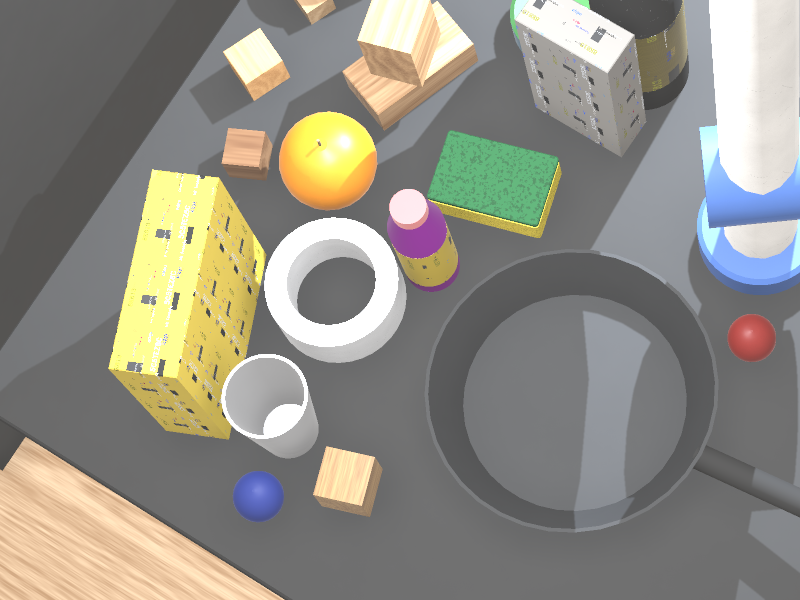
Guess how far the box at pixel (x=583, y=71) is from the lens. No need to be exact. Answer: I'd say 195 cm.
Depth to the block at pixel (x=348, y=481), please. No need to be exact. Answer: Approximately 199 cm.
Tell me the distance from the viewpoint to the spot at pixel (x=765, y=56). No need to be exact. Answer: That's 166 cm.
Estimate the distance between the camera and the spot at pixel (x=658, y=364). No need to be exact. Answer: Roughly 202 cm.
